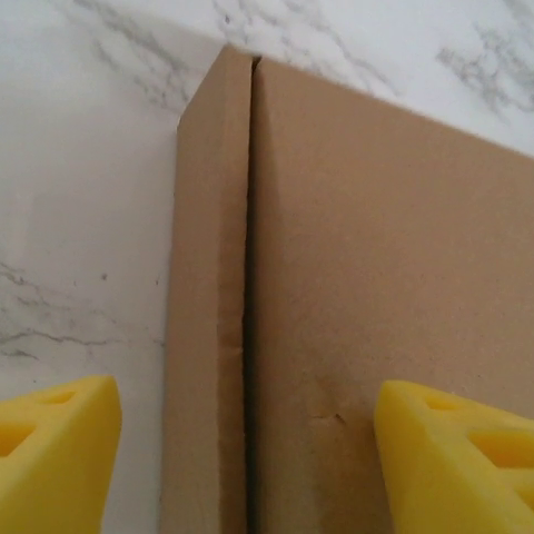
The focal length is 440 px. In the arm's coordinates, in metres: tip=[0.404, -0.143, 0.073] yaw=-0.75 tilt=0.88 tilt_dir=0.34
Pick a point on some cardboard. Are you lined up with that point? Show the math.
Cardboard: pixel (204, 497)
Going straight down, the gripper lands at: (222, 396)
Error right in the picture ≈ 0.000 m
Error up in the picture ≈ -0.025 m
Picture right, in the arm's axes = (cos(yaw), sin(yaw)) = (cos(-0.75), sin(-0.75)) = (0.732, -0.682)
Picture up, in the arm's axes = (-sin(yaw), cos(yaw)) = (0.682, 0.732)
Move = error right × picture right + error up × picture up = 0.000 × (0.732, -0.682) + (-0.025) × (0.682, 0.732) = (-0.017, -0.018) m
Goal = tip + move = (0.404, -0.143) + (-0.017, -0.018) = (0.387, -0.161) m
Length of the move = √((-0.017)² + (-0.018)²) = 0.025 m
Lined up (within 0.02 m)? 0.025 ≥ 0.02, so no
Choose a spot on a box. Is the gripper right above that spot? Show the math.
Box: pixel (418, 253)
Going straight down, the gripper lands at: (222, 396)
Error right in the picture ≈ 0.055 m
Error up in the picture ≈ 0.041 m
Picture right, in the arm's axes = (cos(yaw), sin(yaw)) = (cos(-0.75), sin(-0.75)) = (0.732, -0.682)
Picture up, in the arm's axes = (-sin(yaw), cos(yaw)) = (0.682, 0.732)
Move = error right × picture right + error up × picture up = 0.055 × (0.732, -0.682) + 0.041 × (0.682, 0.732) = (0.068, -0.007) m
Goal = tip + move = (0.404, -0.143) + (0.068, -0.007) = (0.472, -0.150) m
Length of the move = √(0.068² + (-0.007)²) = 0.068 m
Lined up (within 0.02 m)? 0.068 ≥ 0.02, so no
